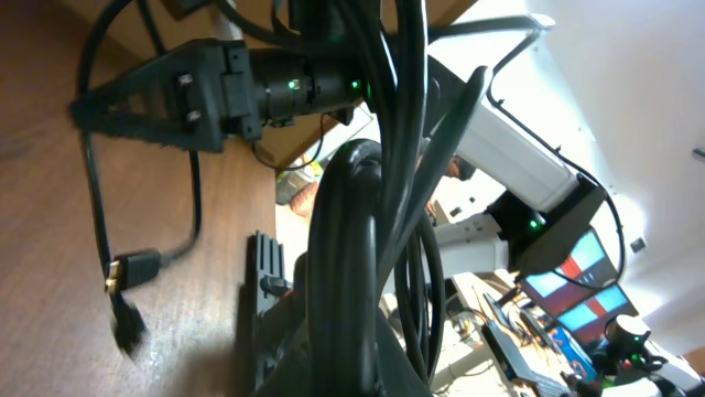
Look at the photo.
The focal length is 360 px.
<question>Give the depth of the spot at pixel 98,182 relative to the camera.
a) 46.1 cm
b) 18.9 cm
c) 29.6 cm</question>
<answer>a</answer>
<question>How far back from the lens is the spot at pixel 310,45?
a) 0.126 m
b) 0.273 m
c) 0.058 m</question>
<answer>b</answer>
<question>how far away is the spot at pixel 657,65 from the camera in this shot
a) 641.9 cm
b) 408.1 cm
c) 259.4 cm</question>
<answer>c</answer>
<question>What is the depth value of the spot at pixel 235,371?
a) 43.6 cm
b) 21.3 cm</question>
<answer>a</answer>
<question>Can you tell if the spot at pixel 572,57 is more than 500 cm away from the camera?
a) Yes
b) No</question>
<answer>b</answer>
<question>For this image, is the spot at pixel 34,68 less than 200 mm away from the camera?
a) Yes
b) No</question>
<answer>b</answer>
